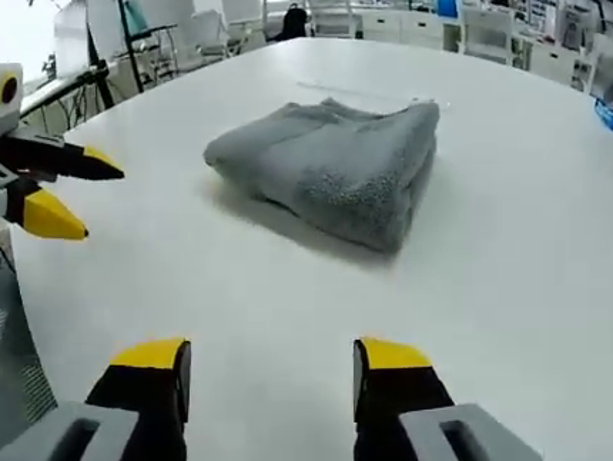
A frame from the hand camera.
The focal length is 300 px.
Point (183,116) has a depth from the camera of 48.5cm.
Point (77,17) has a depth from the camera of 50.6cm.
Point (284,310) has a depth from the camera of 19.8cm.
